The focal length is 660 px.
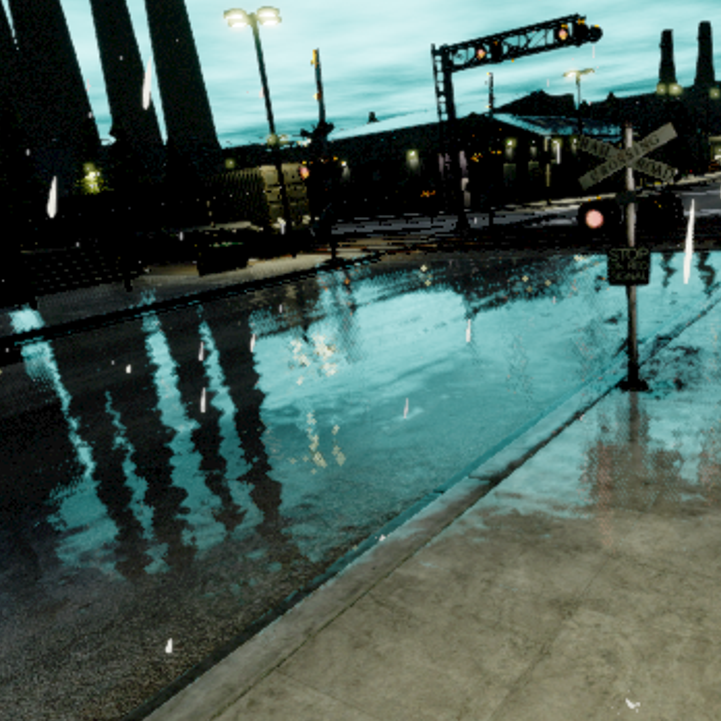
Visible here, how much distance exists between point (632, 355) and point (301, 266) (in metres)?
20.4

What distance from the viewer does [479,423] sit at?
774 centimetres

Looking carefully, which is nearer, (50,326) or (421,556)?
(421,556)

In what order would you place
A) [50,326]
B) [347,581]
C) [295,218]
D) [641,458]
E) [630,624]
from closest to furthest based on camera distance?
1. [630,624]
2. [347,581]
3. [641,458]
4. [50,326]
5. [295,218]

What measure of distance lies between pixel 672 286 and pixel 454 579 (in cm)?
1222

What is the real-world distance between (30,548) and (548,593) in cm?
483

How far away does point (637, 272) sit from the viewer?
6.93 metres

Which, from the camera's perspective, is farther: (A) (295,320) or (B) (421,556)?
(A) (295,320)

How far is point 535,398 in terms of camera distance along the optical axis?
8284 millimetres

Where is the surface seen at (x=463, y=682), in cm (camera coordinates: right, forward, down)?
(55, 337, 169)

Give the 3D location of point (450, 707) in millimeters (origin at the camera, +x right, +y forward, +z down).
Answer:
(461, 3224, 1735)

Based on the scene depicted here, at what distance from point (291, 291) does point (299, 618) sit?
1813 cm

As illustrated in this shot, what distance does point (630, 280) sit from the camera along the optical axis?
23.0 ft

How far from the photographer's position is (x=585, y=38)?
27.8m

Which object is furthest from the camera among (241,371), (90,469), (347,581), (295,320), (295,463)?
(295,320)

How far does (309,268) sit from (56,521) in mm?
19002

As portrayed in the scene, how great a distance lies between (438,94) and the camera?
109 feet

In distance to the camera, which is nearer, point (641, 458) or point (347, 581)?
point (347, 581)

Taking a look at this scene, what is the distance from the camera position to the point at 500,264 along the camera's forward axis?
21852 millimetres

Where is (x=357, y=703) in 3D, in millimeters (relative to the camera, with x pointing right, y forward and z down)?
(0, 3383, 1763)

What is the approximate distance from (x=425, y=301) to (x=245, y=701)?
13.6 meters

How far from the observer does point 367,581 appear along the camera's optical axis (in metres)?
4.41

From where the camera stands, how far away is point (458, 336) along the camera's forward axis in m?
12.3
